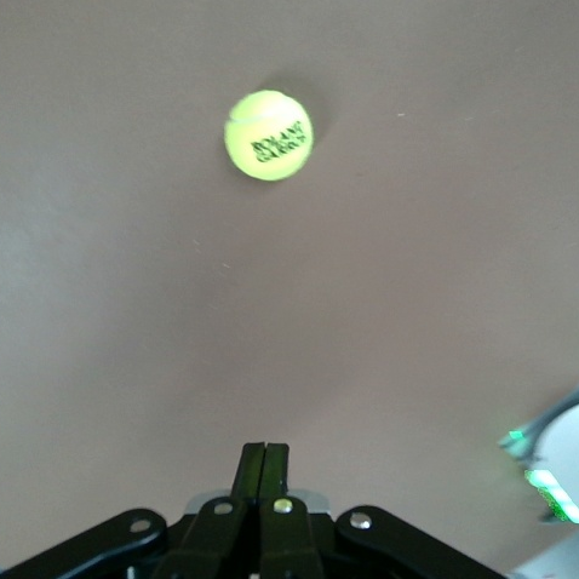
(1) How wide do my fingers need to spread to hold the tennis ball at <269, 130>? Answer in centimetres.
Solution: 6.6 centimetres
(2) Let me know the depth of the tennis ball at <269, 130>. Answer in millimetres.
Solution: 344 millimetres
